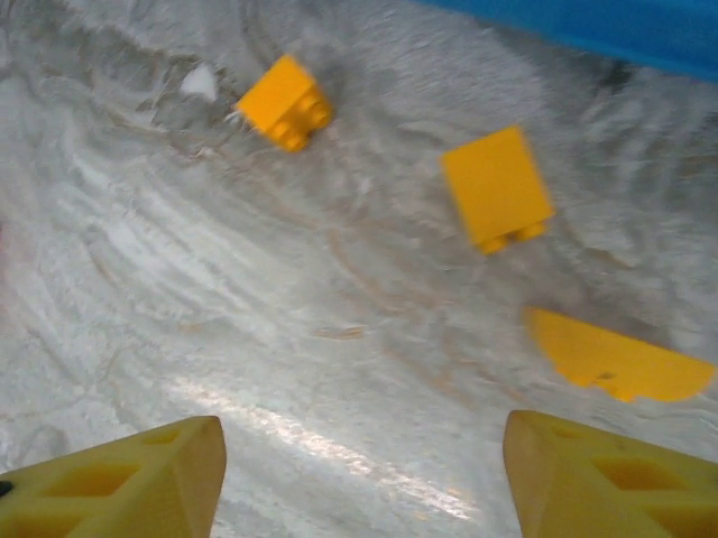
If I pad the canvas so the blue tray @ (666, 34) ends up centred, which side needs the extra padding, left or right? Right.
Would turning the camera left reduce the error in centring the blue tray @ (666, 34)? No.
